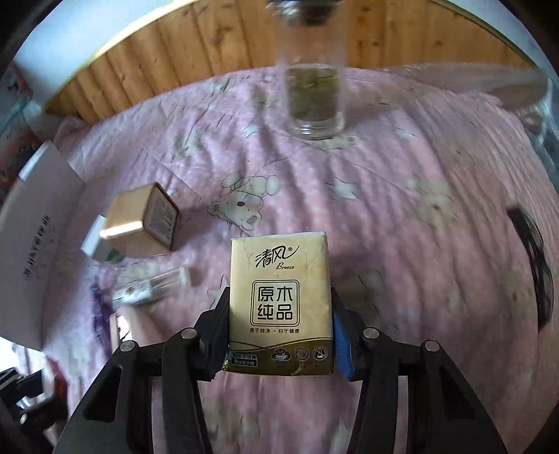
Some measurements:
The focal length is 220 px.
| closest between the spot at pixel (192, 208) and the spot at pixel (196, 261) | The spot at pixel (196, 261) |
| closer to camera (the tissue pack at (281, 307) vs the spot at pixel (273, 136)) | The tissue pack at (281, 307) |
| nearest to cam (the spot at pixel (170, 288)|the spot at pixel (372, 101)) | The spot at pixel (170, 288) |
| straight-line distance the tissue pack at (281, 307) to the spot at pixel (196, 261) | 93 mm |
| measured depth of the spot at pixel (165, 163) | 229 mm |
